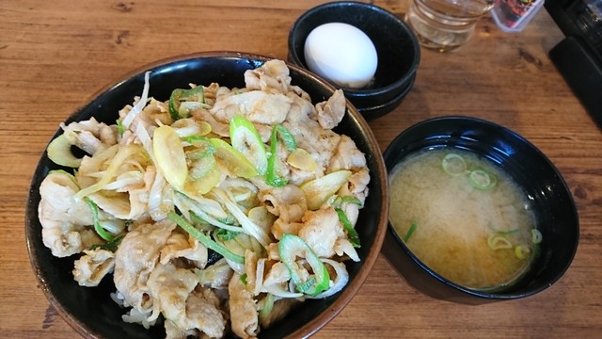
How broad is the black bowl at (522, 175)? Tell me briefly. Answer: In reality, the black bowl at (522, 175) is 4.5 inches wide.
How broad is the miso soup at (463, 218)? Tell me briefly. Answer: In reality, the miso soup at (463, 218) is 4.1 inches wide.
How broad is the bowl rim at (458, 286)? Tell me briefly. Answer: In reality, the bowl rim at (458, 286) is 4.3 inches wide.
Please, the length of the chopped green onion at (204, 238)? Answer in a sentence. Answer: Measured end to end, the chopped green onion at (204, 238) is approximately 1.7 inches.
How far does the camera sit from the miso soup at (463, 218)? Tell me briefly. Answer: The miso soup at (463, 218) sits 15.9 inches from the camera.
Which is nearer to us in this shot, the bowl rim at (458, 286) or the black bowl at (522, 175)? Answer in a sentence. Answer: Looking at the bowl rim at (458, 286) and the black bowl at (522, 175), the camera sits closer to the bowl rim.
